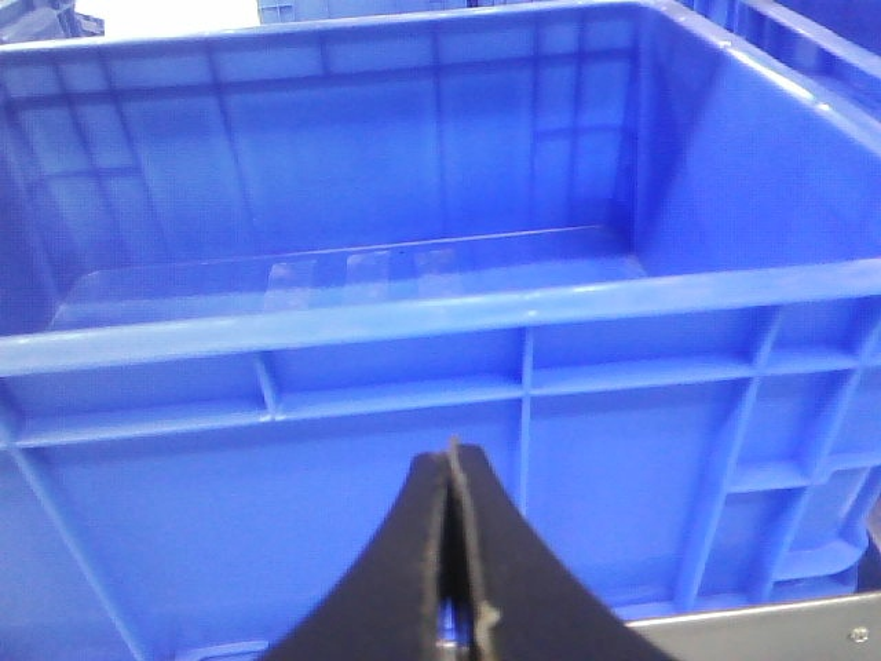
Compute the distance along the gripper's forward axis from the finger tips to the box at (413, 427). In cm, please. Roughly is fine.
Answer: 6
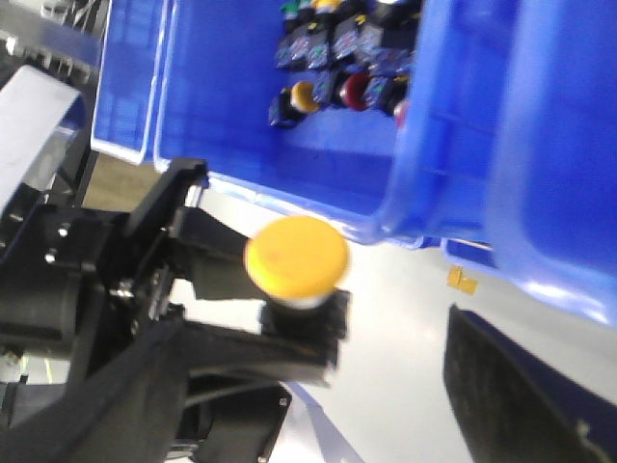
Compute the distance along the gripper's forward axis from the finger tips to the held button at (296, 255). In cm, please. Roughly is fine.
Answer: 6
